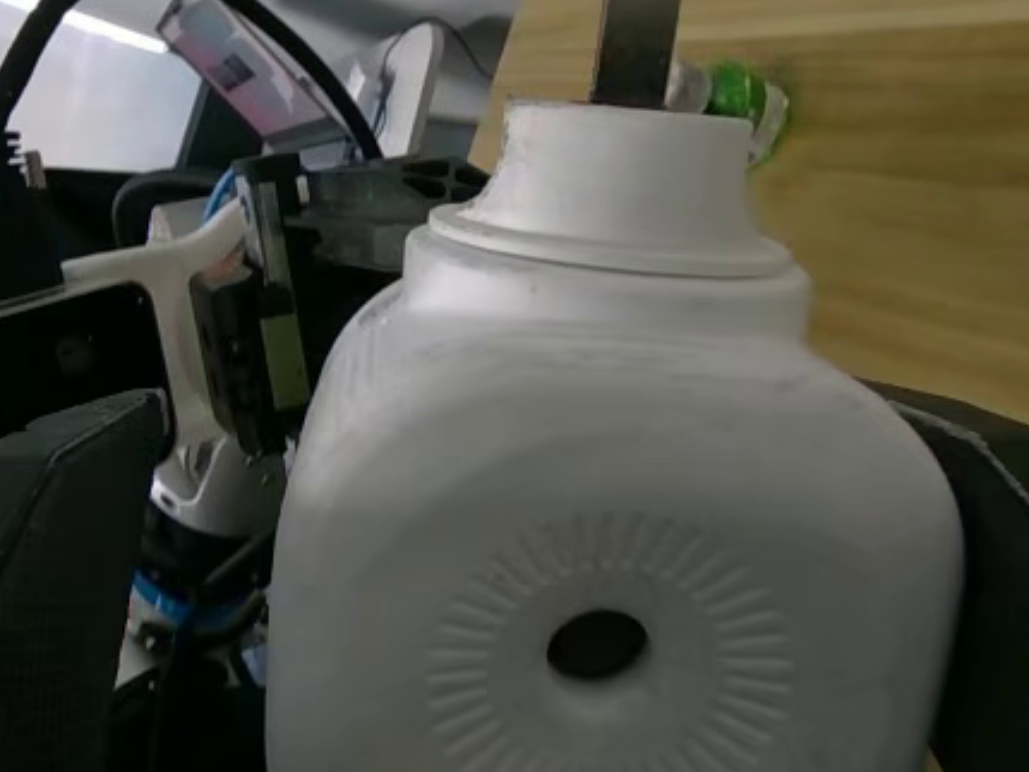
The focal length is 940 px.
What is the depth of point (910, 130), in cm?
37.6
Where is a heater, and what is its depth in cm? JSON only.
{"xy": [603, 631], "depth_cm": 8.0}
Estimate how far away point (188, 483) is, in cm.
31.4
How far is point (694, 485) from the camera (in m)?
0.07
